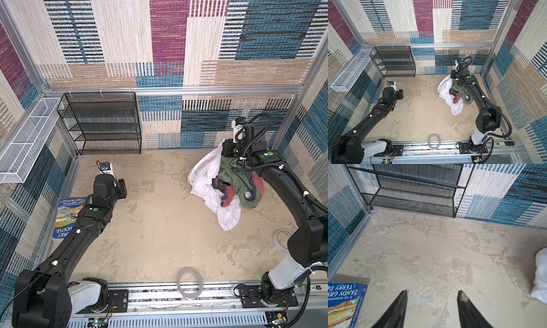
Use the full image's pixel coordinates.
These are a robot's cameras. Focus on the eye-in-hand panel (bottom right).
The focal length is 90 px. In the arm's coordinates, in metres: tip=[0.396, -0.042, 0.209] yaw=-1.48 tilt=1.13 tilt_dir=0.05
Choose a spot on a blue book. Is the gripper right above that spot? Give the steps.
Blue book: at (332, 304)
Going straight down, the gripper lands at: (424, 311)
Error right in the picture ≈ -0.213 m
Error up in the picture ≈ 0.011 m
Picture right, in the arm's axes = (cos(yaw), sin(yaw)) = (cos(-1.48), sin(-1.48)) = (0.091, -0.996)
Picture up, in the arm's axes = (-sin(yaw), cos(yaw)) = (0.996, 0.091)
Move = error right × picture right + error up × picture up = -0.213 × (0.091, -0.996) + 0.011 × (0.996, 0.091) = (-0.008, 0.213) m
Goal = tip + move = (0.396, -0.042) + (-0.008, 0.213) = (0.388, 0.171) m
Length of the move = √((-0.008)² + 0.213²) = 0.213 m
Lined up (within 0.02 m)? 0.213 ≥ 0.02, so no
